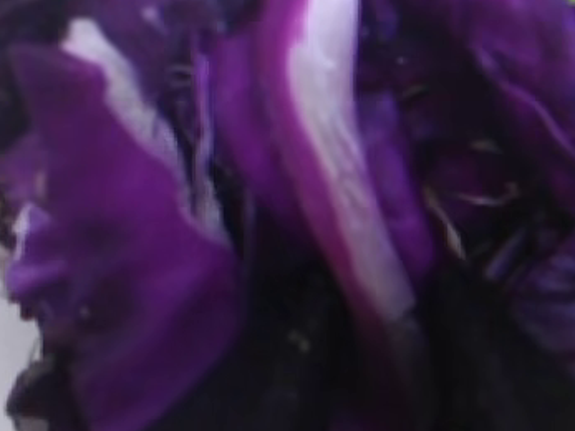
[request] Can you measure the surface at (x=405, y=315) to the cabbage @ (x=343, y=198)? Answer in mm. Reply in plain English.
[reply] Around 19 mm.
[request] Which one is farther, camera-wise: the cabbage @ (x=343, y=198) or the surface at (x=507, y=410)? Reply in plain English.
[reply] The farther one is the cabbage @ (x=343, y=198).
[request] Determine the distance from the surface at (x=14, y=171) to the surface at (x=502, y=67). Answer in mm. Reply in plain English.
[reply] Roughly 63 mm in a straight line.
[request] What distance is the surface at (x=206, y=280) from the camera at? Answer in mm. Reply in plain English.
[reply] The surface at (x=206, y=280) sits about 112 mm away.
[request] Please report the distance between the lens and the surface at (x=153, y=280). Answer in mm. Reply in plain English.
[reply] It's roughly 113 mm from the lens.
